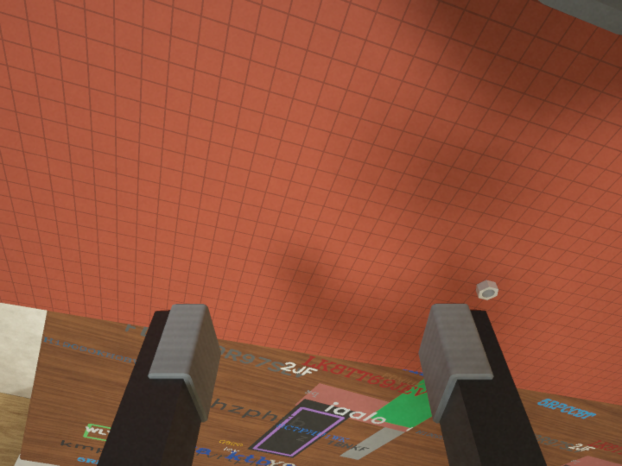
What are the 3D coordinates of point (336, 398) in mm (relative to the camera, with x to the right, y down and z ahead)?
(19, 126, 308)

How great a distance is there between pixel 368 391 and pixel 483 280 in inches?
5.28

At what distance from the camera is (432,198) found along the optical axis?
0.181 meters

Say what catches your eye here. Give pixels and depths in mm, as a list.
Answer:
- nut (486, 290): 222 mm

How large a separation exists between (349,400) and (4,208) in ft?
0.830

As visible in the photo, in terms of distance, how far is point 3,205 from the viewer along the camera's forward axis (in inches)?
7.18

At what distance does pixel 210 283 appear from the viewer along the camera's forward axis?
218 mm

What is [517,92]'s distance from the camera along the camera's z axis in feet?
0.486

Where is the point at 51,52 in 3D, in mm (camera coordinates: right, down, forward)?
(-88, -62, 138)

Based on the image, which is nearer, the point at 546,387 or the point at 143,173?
the point at 143,173

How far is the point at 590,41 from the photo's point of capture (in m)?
0.136

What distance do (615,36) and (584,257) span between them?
0.112 meters

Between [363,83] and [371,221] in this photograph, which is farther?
[371,221]

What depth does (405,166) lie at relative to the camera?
0.556ft

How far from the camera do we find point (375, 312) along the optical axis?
236mm

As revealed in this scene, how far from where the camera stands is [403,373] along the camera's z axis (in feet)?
0.930

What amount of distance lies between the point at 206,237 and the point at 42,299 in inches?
4.32

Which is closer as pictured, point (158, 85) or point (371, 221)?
point (158, 85)
